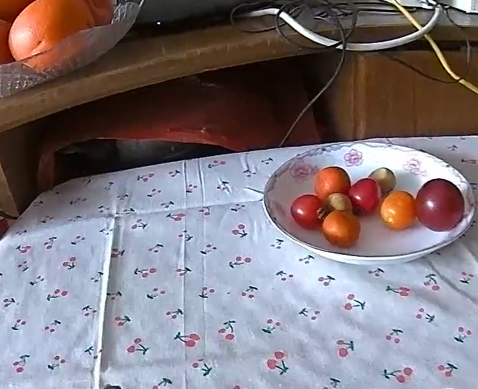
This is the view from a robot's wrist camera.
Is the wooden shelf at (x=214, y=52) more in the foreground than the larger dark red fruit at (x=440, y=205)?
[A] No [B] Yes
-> A
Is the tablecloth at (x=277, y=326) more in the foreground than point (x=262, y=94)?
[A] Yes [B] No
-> A
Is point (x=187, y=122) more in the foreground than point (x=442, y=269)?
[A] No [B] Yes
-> A
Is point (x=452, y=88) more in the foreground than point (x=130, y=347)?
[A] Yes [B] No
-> B
